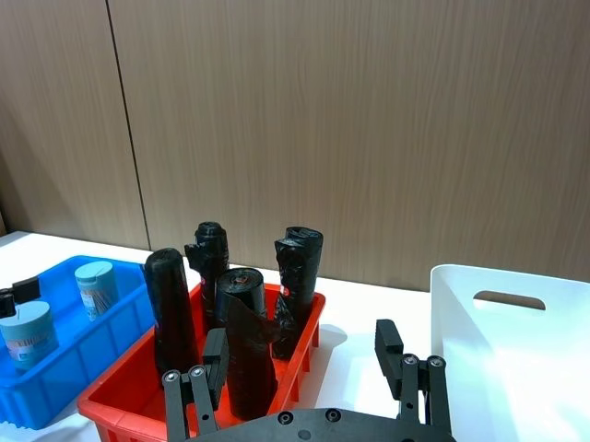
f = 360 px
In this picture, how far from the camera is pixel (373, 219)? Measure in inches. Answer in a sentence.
The distance between the camera and pixel (373, 219) comes out to 23.3 inches.

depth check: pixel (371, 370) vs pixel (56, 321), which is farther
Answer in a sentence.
Between pixel (371, 370) and pixel (56, 321), the object deeper in the scene is pixel (56, 321).

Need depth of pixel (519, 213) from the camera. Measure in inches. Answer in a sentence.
In this image, the depth of pixel (519, 213) is roughly 20.5 inches.

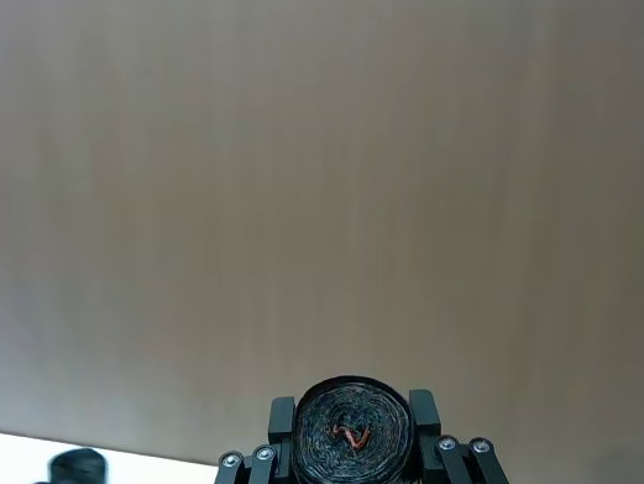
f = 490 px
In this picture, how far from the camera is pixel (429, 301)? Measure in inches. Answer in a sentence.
The distance between the camera and pixel (429, 301) comes out to 17.4 inches.

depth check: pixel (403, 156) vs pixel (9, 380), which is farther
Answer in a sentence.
Between pixel (403, 156) and pixel (9, 380), the object deeper in the scene is pixel (9, 380).

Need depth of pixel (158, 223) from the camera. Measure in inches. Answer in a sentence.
In this image, the depth of pixel (158, 223) is roughly 18.7 inches.

